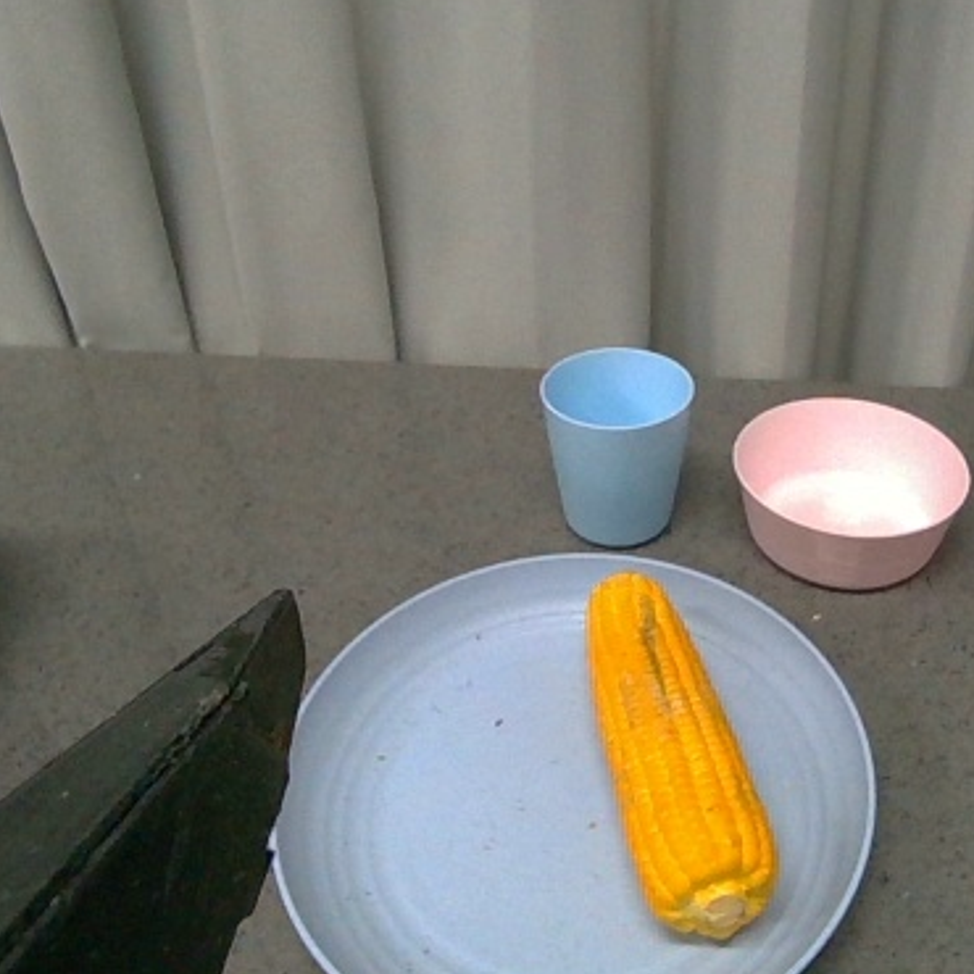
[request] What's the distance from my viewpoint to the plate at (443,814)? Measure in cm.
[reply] approximately 40.6cm
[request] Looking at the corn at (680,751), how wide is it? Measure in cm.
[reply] approximately 4.8cm
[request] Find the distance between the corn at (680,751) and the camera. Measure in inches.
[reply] approximately 14.7in
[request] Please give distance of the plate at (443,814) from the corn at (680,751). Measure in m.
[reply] approximately 0.103m
